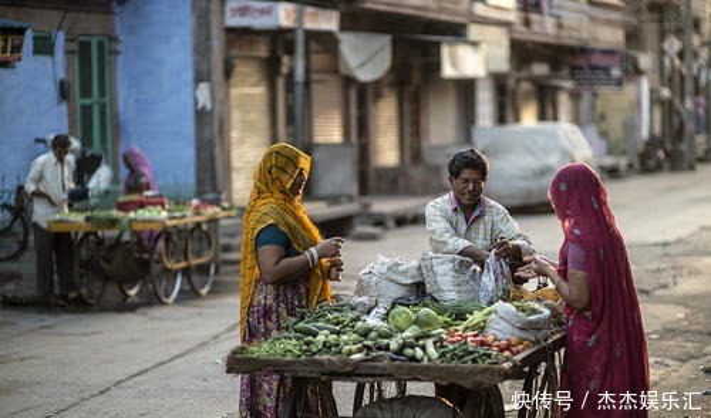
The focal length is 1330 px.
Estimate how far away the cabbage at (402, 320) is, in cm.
630.1
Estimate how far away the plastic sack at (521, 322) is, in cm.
612.9
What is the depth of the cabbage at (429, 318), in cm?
631.6
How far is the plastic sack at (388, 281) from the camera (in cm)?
698.8
